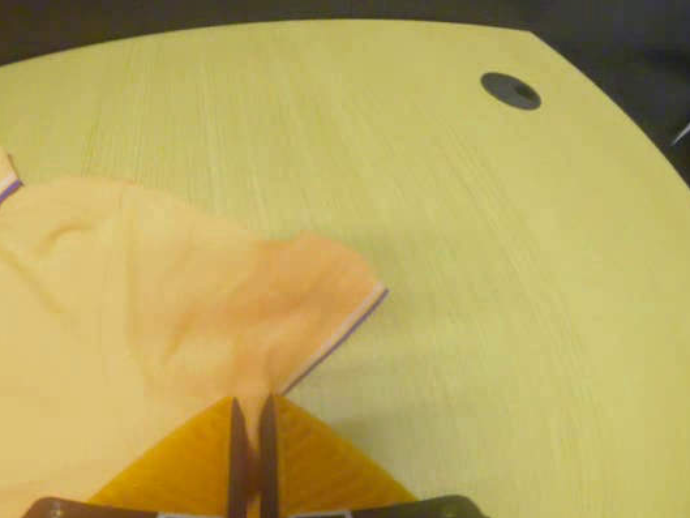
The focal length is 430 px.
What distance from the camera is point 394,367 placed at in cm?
16.7

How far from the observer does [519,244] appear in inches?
8.27

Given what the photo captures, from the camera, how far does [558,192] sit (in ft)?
0.778

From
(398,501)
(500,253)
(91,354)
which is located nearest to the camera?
(398,501)

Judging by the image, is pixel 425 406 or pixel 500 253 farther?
pixel 500 253

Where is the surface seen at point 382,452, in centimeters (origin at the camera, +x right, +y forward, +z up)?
(1.9, 14.6, -8.4)

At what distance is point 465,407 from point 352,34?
343 mm

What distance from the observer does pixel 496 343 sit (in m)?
0.177

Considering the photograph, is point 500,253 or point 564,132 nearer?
point 500,253

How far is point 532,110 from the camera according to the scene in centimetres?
28.7

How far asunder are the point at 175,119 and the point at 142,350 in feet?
0.569

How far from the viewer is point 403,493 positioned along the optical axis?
0.300 feet

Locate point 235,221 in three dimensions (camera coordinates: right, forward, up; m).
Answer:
(-0.054, 0.199, 0.021)

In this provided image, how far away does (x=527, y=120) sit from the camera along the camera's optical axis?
27.8 cm

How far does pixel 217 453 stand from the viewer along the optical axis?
107 millimetres

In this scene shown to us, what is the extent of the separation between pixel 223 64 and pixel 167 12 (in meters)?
0.105

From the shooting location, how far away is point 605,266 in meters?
0.209

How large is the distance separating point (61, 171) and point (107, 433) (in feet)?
0.592

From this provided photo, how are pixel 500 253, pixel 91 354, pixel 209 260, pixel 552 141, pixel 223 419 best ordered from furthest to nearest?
1. pixel 552 141
2. pixel 500 253
3. pixel 209 260
4. pixel 91 354
5. pixel 223 419

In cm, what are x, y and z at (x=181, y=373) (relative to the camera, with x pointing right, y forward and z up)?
(-6.4, 15.5, -5.5)

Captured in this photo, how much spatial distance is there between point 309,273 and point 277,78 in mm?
184

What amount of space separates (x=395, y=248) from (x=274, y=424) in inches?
4.31

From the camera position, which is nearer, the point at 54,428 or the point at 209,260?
the point at 54,428
